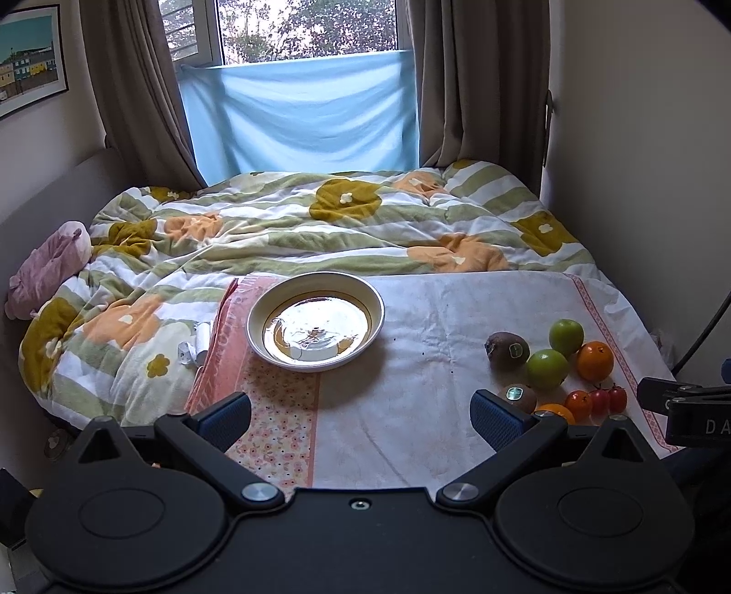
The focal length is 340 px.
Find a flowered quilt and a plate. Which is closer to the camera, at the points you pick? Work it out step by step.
Flowered quilt: pixel (100, 347), depth: about 69.3 cm
Plate: pixel (315, 320), depth: about 51.3 cm
Comparison: 51.3 < 69.3
Closer: plate
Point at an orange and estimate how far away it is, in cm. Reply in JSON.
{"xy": [595, 359], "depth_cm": 38.0}
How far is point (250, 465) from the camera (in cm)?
35.1
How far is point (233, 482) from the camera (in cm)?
6.4
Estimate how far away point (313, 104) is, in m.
1.414
